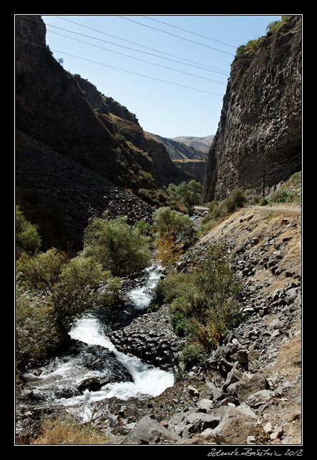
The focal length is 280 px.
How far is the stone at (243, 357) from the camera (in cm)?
788.5
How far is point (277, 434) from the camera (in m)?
4.512
